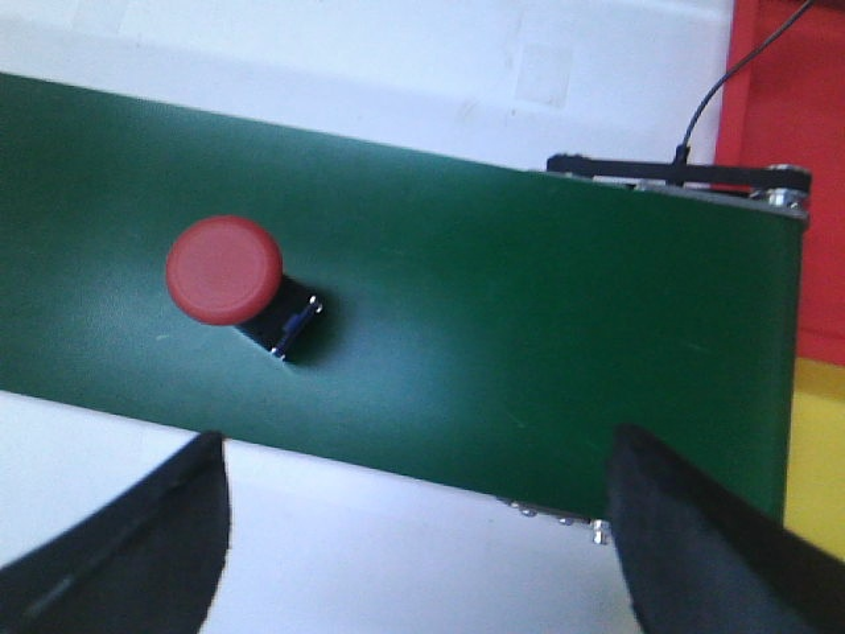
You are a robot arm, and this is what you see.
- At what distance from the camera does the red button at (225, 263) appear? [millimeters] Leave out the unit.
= 208
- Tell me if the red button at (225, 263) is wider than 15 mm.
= yes
